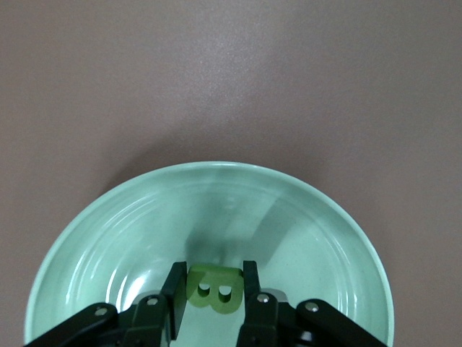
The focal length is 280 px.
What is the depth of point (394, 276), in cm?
17.8
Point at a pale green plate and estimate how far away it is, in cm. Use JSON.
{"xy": [220, 213], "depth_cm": 16.2}
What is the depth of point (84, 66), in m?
0.150
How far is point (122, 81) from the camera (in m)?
0.152
